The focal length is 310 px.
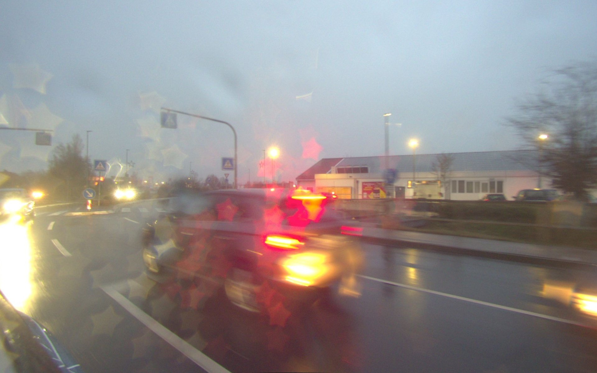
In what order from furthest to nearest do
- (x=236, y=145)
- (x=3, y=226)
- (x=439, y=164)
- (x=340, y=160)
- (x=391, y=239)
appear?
(x=340, y=160) → (x=439, y=164) → (x=236, y=145) → (x=3, y=226) → (x=391, y=239)

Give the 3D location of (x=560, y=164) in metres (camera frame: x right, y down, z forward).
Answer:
(10.91, -0.83, 12.71)

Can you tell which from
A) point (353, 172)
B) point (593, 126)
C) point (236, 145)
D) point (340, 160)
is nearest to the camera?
point (593, 126)

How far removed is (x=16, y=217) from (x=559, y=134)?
2505cm

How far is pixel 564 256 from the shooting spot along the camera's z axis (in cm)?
685

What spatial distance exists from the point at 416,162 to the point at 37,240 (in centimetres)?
1271

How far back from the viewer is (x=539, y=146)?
41.4 ft

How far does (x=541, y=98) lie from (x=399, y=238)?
27.7 ft

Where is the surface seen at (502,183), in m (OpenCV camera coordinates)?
(25.15, -0.19, 37.47)

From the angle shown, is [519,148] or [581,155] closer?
[581,155]

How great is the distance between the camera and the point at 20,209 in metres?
14.6

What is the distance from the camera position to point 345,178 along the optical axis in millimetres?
46255

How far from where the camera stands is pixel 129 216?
18.1m

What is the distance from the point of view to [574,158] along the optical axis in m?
12.5

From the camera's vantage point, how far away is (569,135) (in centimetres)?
1313

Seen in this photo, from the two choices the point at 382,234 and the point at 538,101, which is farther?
the point at 538,101

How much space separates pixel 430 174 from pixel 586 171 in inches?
1153

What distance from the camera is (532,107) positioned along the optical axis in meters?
13.0

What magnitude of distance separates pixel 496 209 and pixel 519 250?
8.76m

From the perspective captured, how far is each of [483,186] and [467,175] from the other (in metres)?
2.19

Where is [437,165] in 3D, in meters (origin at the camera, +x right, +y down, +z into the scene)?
(13.74, -1.86, 29.72)

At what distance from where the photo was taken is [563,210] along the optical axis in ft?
44.4

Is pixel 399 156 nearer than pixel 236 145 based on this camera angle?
Yes
